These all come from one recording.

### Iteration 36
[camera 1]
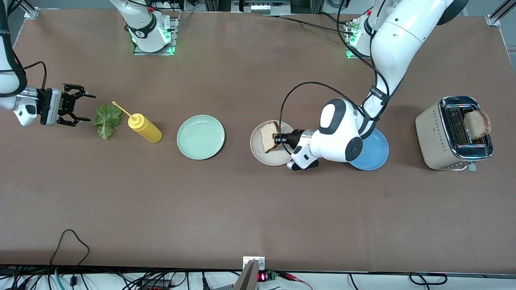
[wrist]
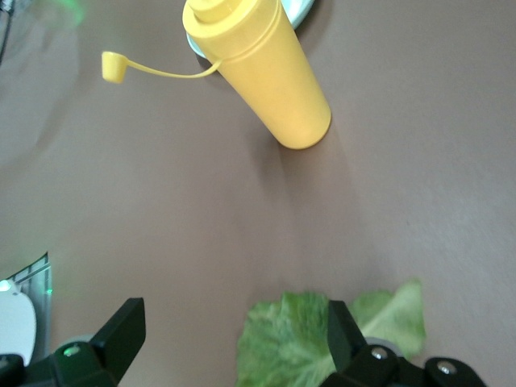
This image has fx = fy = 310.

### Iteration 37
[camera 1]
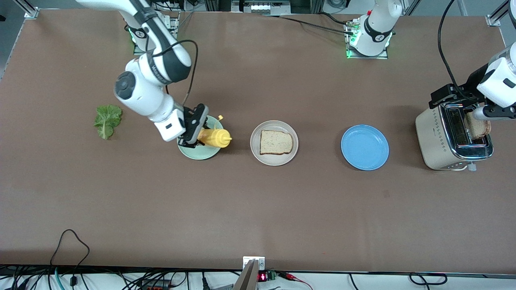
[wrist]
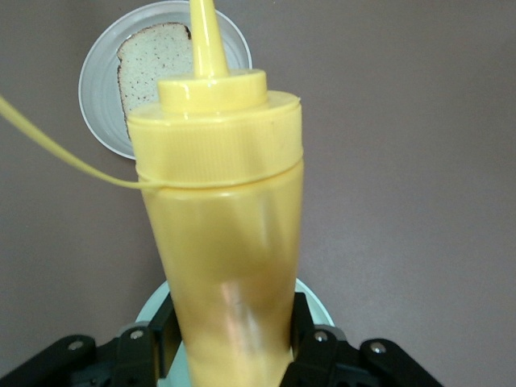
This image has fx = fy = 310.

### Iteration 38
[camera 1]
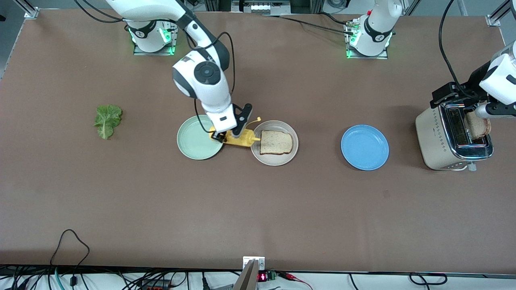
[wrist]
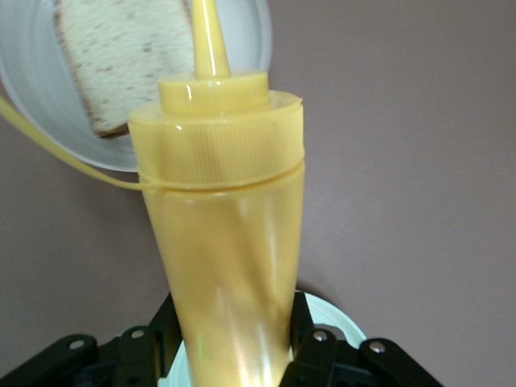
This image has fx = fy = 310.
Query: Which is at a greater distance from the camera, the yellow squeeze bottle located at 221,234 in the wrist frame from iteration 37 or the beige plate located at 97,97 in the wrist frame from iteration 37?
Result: beige plate
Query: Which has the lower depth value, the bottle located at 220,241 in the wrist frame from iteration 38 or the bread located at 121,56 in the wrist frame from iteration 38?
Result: bottle
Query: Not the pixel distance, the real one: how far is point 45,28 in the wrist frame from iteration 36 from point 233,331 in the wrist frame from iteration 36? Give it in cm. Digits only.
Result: 88.4
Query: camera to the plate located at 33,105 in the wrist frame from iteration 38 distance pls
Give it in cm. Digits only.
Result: 23.5
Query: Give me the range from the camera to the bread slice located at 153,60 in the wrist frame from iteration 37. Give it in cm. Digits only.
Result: 35.9
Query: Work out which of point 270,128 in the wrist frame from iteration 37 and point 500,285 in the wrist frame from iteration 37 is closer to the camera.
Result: point 270,128 in the wrist frame from iteration 37
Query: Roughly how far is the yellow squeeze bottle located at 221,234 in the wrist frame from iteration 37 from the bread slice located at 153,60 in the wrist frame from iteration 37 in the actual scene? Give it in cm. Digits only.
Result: 33.9
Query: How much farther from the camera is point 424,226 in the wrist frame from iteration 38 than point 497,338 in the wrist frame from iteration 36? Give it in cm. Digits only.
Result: 7.5
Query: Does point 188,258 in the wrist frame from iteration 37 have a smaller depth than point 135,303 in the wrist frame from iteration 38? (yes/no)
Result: Yes
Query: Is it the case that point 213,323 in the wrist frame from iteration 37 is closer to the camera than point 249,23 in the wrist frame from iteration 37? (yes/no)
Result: Yes
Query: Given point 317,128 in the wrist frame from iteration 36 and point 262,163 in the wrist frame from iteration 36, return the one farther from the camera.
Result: point 262,163 in the wrist frame from iteration 36
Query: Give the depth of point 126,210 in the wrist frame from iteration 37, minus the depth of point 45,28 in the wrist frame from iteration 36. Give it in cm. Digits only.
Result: -43.1
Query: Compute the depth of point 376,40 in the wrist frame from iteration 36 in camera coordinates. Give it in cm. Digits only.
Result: 32.6
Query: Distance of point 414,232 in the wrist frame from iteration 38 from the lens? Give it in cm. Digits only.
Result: 28.3
